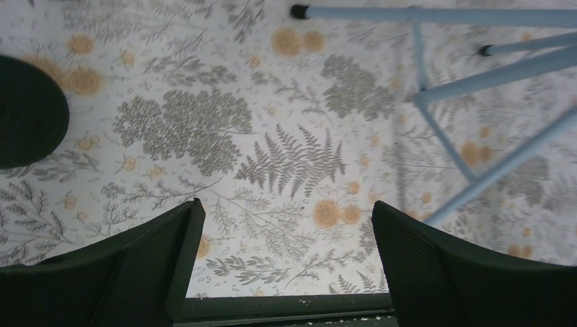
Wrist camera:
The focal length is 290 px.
Distance from camera: which is greater, the spot at (167,92) or the spot at (554,238)?
Options: the spot at (554,238) | the spot at (167,92)
Answer:
the spot at (554,238)
Give me the range from the camera to the spot at (21,114).
Options: 28 cm | 49 cm
Answer:
28 cm
Please tell me the depth of the spot at (68,129) as seen from the camera.
Options: 11 cm | 50 cm | 31 cm | 19 cm
Answer:
31 cm
the depth at the spot at (331,231)?
Options: 26 cm | 41 cm
Answer:
41 cm
Is the separation between the spot at (217,120) and the camera under 20 cm?
Options: No | Yes
Answer:
No
Estimate the distance from the camera to the spot at (280,127).
Options: 9 cm | 39 cm | 19 cm | 4 cm
Answer:
39 cm
I want to know how far the spot at (167,92) is from the spot at (280,127).
Options: 7 cm | 14 cm
Answer:
14 cm
